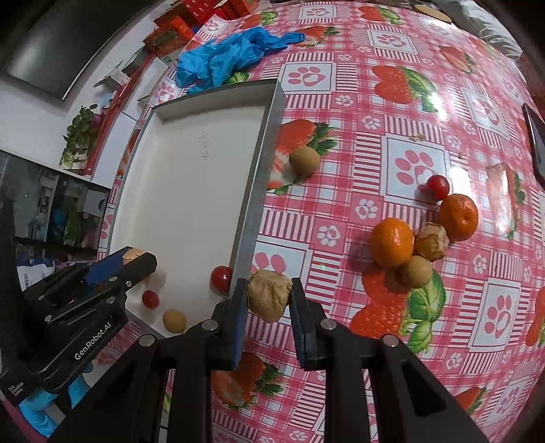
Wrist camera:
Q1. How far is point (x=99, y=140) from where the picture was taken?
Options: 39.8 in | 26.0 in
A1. 39.8 in

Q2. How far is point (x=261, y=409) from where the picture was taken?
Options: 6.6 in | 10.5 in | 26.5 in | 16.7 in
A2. 6.6 in

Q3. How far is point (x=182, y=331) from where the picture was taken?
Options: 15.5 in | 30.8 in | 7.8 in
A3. 7.8 in

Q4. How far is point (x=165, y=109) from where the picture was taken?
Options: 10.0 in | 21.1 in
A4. 10.0 in

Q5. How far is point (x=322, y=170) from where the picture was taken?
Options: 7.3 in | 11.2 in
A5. 7.3 in

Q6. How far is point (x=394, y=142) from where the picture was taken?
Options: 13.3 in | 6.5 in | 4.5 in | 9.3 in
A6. 6.5 in

